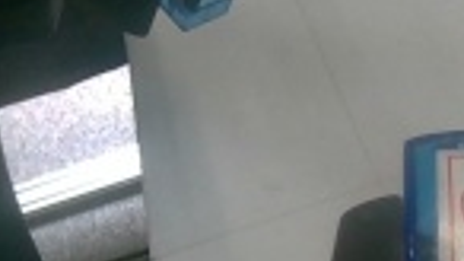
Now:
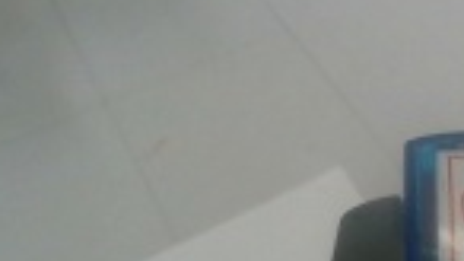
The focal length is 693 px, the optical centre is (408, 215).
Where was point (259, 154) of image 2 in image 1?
out of view
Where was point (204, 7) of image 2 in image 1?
out of view
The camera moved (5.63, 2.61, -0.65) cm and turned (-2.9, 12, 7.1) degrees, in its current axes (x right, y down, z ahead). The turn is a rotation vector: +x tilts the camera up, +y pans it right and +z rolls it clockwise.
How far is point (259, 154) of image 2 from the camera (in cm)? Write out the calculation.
Same point in image 1: out of view, so can't triangulate
Depth by eye ≈ 29.3 cm
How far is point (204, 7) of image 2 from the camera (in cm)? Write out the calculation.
Same point in image 1: out of view, so can't triangulate
Depth by eye ≈ 35.1 cm
